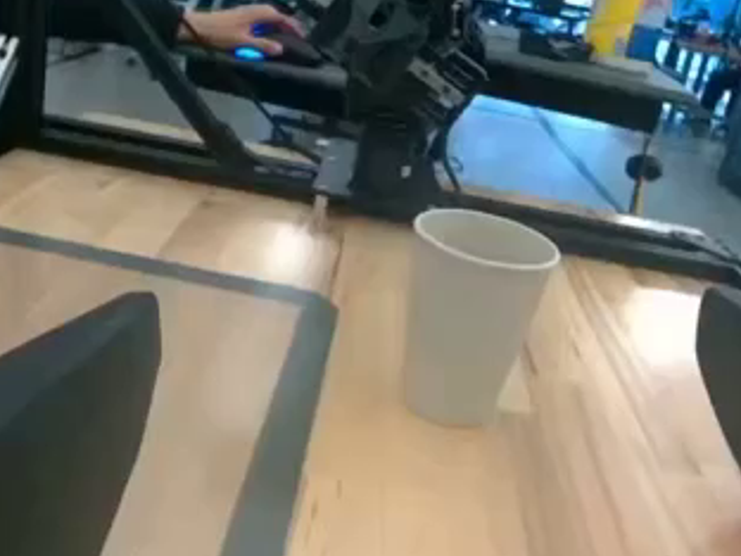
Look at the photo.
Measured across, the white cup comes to 64 mm.
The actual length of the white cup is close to 121 mm.
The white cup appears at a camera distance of 396 mm.
